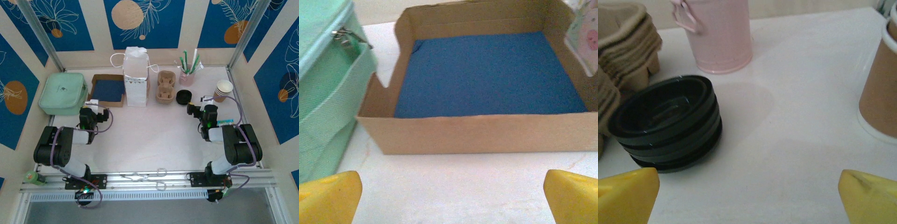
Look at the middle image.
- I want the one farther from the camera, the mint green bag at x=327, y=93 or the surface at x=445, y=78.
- the surface at x=445, y=78
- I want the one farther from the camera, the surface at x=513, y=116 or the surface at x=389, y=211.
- the surface at x=389, y=211
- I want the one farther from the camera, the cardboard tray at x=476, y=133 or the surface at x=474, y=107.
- the surface at x=474, y=107
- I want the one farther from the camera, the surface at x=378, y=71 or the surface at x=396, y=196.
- the surface at x=378, y=71
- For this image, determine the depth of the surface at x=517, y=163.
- 160 millimeters
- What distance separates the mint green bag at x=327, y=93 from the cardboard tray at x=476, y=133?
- 131 millimeters
